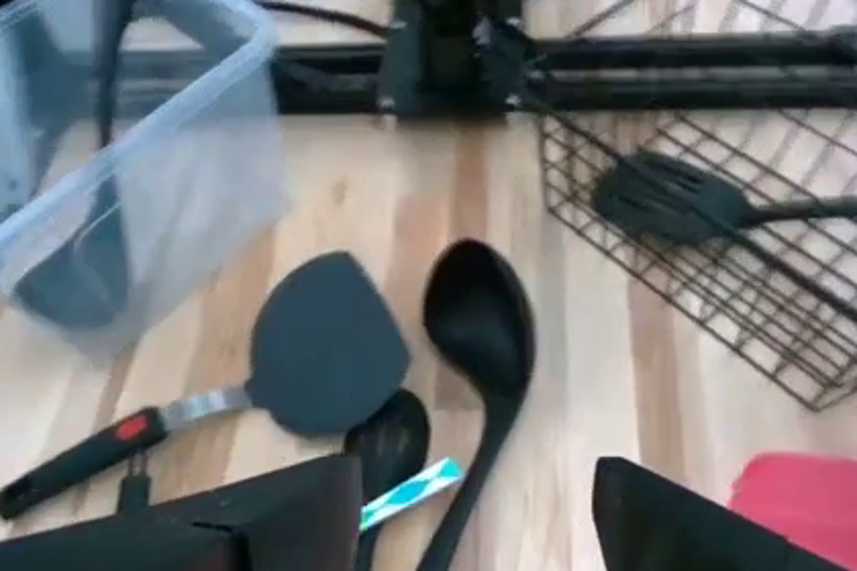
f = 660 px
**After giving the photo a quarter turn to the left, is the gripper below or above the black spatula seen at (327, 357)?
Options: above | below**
above

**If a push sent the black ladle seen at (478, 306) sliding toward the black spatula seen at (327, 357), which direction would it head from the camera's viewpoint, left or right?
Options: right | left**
left

